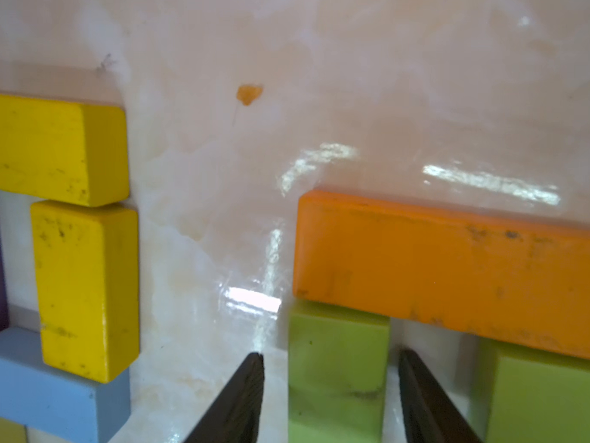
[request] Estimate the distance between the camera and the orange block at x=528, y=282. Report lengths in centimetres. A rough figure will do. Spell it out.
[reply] Seven centimetres.
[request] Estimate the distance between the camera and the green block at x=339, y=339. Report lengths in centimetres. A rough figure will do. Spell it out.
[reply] Nine centimetres.
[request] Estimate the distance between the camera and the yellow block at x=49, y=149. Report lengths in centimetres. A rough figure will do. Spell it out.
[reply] Nine centimetres.
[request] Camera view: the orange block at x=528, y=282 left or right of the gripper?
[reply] Right.
